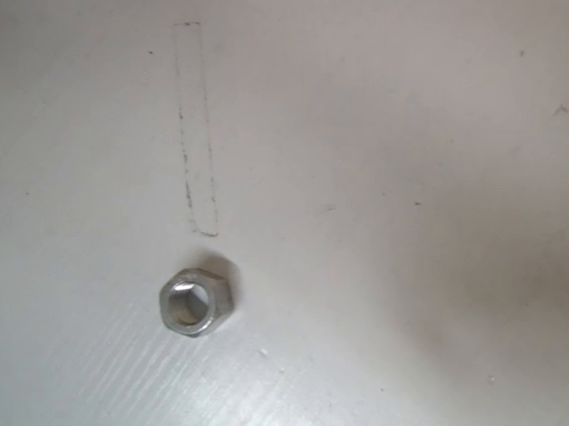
the spot at <442, 312>-to-spot at <120, 414> depth gap ... 4 centimetres
the spot at <208, 137> z distance from camera ... 20 centimetres
the spot at <143, 260> to the spot at <487, 303> straight line ... 15 centimetres
depth at the spot at <522, 118> ... 16 centimetres
